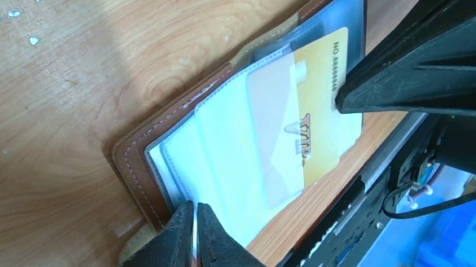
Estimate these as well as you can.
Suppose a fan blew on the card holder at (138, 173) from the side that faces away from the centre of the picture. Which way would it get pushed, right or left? right
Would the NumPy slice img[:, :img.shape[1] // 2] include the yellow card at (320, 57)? no
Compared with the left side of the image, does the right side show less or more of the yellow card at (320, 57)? more
